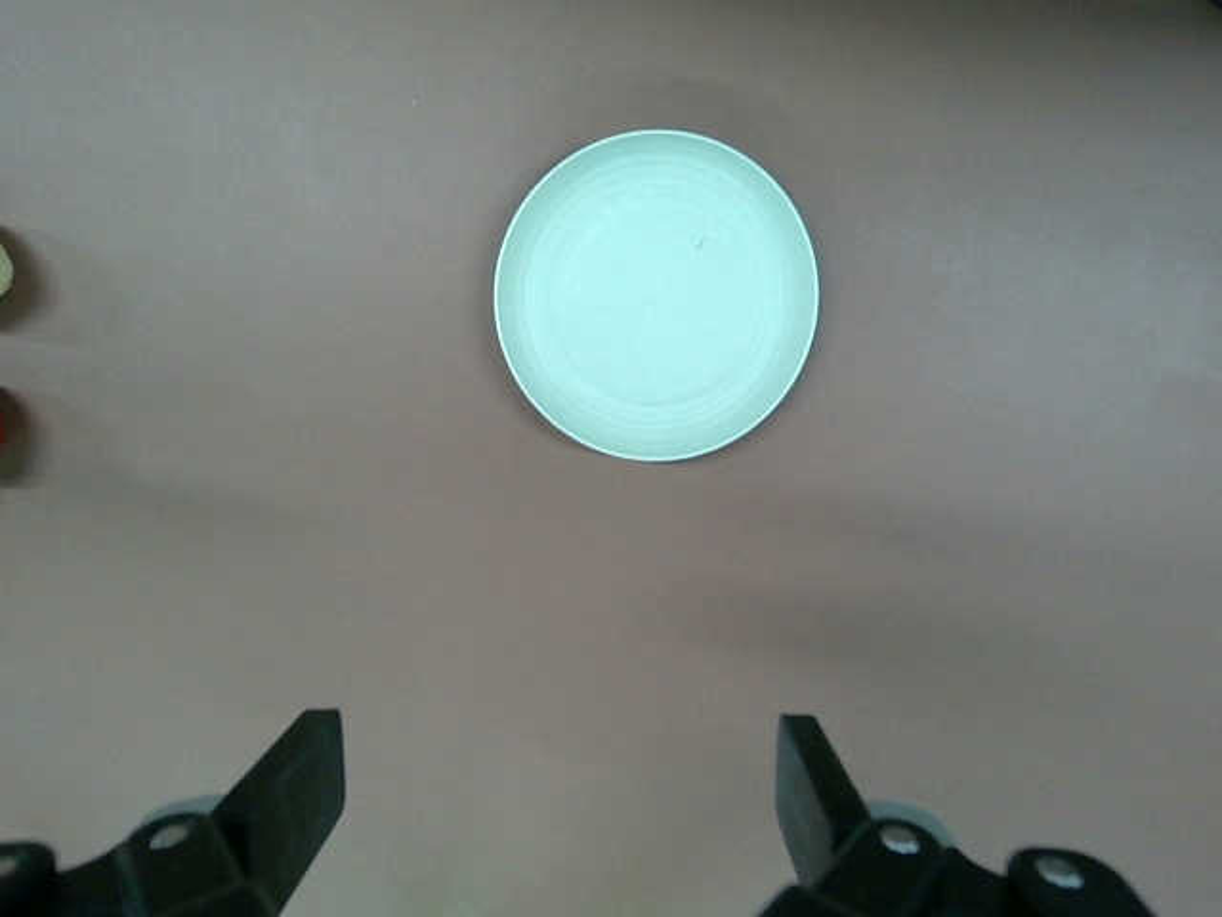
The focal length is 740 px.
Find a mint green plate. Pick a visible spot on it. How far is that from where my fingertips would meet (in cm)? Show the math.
Where the fingertips would meet: at (567, 730), depth ≈ 16.4 cm
Mint green plate: at (659, 276), depth ≈ 52.6 cm
Ahead = object depth − fingertip depth = 52.6 − 16.4 = 36.2 cm
Right of the fingertips ≈ 4.2 cm
Down from the fingertips ≈ -19.2 cm
Distance = √(ahead² + right² + down²) = √(36.2² + 4.2² + (-19.2)²) = 41.2 cm
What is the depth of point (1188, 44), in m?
0.499
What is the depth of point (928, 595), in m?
0.574
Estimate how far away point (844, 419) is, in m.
0.548
